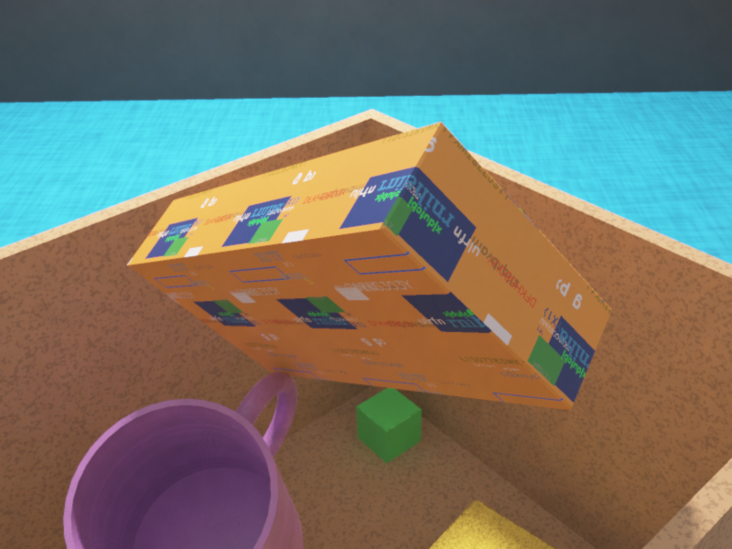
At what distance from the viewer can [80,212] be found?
0.833 metres

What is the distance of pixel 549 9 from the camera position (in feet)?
3.282

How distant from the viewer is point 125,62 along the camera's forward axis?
105.2 centimetres

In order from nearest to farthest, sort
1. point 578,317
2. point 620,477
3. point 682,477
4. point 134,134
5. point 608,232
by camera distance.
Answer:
point 578,317, point 608,232, point 682,477, point 620,477, point 134,134

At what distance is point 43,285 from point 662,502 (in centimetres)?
33.6

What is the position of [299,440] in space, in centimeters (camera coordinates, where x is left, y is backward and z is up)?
(4.7, -55.4, -11.7)

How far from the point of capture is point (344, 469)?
531 mm

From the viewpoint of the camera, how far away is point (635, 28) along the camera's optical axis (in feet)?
3.320

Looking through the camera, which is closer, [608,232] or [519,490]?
[608,232]

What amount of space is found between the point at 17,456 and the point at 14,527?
48 mm

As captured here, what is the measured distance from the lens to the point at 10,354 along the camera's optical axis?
0.382 metres

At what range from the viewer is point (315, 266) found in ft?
0.804

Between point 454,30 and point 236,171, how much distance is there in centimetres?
67.3

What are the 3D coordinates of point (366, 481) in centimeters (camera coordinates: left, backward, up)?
(0.0, -52.2, -13.8)

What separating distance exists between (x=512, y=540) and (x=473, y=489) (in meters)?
0.069

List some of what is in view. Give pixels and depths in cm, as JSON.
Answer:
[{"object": "box", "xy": [383, 274], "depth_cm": 22.5}, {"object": "mug", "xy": [188, 478], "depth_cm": 40.6}]

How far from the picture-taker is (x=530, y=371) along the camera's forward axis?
0.766 ft

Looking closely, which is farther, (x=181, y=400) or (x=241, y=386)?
(x=241, y=386)
